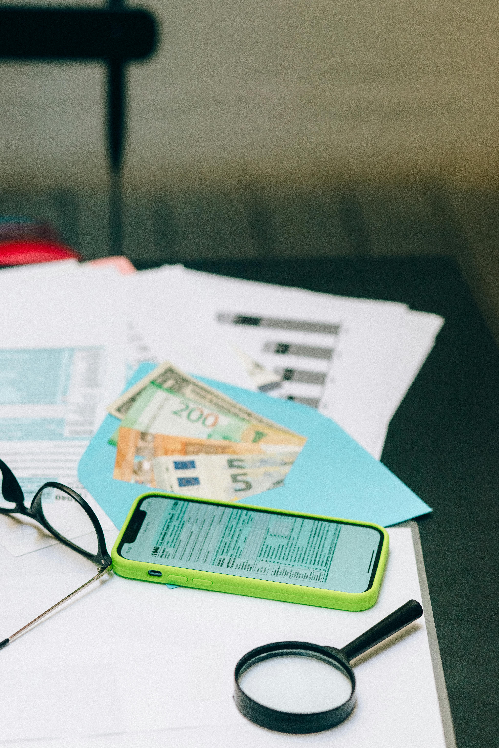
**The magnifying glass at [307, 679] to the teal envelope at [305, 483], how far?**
About 14.5 centimetres apart.

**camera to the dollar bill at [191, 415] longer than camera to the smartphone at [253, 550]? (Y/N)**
Y

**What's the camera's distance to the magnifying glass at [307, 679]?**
55.0 centimetres.

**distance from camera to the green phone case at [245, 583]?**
59.5 centimetres from the camera.

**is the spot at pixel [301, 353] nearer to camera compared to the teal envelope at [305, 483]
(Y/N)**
N

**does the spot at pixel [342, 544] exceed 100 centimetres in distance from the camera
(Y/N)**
N

